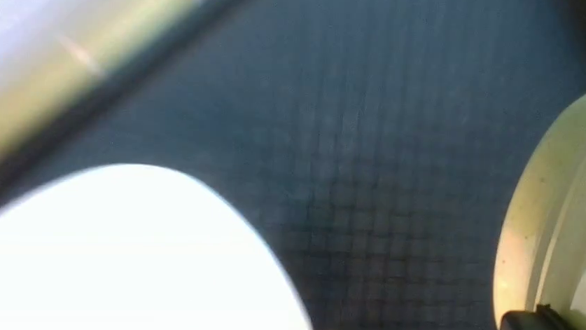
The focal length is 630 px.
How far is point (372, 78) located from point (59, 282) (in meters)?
0.159

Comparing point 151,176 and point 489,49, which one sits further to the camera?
point 489,49

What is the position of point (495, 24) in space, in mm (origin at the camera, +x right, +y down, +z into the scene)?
(103, -71, 321)

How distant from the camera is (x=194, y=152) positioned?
0.257 m

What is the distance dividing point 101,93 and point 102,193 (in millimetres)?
40

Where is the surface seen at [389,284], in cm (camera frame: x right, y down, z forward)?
(4.5, 5.6, 29.3)

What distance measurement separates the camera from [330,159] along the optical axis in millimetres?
283

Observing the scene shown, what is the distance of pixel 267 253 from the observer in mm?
259

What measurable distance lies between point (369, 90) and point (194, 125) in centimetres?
8.4

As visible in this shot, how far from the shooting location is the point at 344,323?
284mm

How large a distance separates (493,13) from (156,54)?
17.4 centimetres

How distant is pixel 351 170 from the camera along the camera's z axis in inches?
11.25

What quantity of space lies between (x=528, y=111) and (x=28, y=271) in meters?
0.250

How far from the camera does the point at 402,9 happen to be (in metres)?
0.299

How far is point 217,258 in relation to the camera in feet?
0.819

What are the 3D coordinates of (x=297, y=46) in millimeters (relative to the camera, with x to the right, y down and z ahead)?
(2, -51, 277)

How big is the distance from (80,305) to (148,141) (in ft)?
0.218

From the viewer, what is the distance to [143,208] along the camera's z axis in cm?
23.2

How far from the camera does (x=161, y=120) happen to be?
0.251 meters
